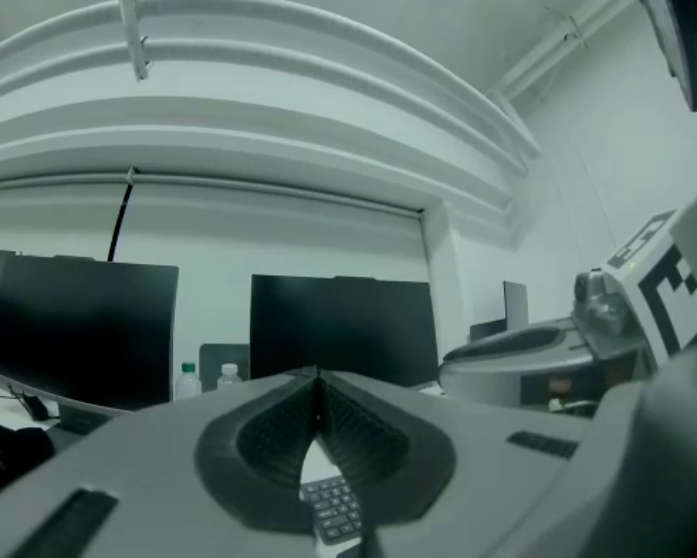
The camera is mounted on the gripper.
distance camera to pixel (422, 367) (inches): 23
viewer distance to pixel (503, 264) (inches): 63
pixel (332, 114) depth (inches): 35
